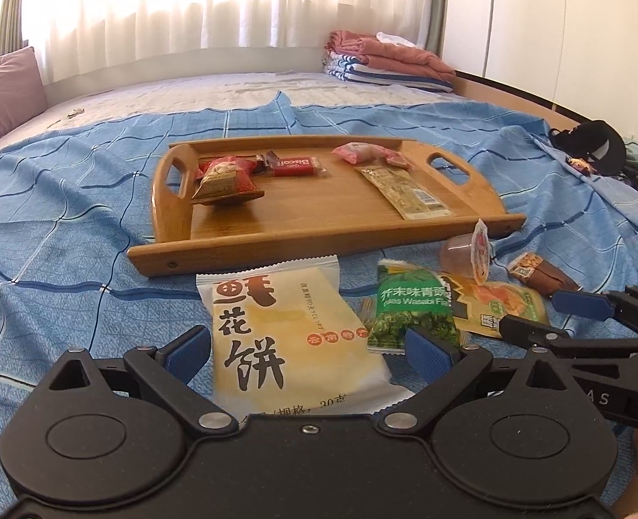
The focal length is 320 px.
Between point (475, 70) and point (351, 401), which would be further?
point (475, 70)

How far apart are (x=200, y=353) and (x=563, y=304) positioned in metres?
0.26

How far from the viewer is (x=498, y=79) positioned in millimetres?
1045

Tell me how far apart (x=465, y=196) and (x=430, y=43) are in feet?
5.46

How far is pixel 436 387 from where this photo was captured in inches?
2.89

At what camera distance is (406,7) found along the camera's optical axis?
4.356 feet

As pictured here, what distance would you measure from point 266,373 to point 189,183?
0.799 ft

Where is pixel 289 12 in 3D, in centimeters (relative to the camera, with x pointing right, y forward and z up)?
(-13.7, 119.5, 119.8)

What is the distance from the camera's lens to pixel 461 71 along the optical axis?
1.25 metres

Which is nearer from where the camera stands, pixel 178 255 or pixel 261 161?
pixel 178 255

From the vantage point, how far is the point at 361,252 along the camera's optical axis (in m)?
0.25

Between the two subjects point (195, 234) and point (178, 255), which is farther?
point (195, 234)

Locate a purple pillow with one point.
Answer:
[2, 94]

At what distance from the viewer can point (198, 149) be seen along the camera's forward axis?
383mm

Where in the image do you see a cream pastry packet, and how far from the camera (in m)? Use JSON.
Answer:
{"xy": [286, 336], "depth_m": 0.148}

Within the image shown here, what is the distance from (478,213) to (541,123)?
73.6cm

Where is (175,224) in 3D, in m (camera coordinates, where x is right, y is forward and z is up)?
(-0.114, 0.232, 0.028)

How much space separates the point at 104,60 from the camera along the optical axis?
104.6 cm

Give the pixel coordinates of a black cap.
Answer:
[600,150]

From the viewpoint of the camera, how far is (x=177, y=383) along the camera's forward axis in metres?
0.07
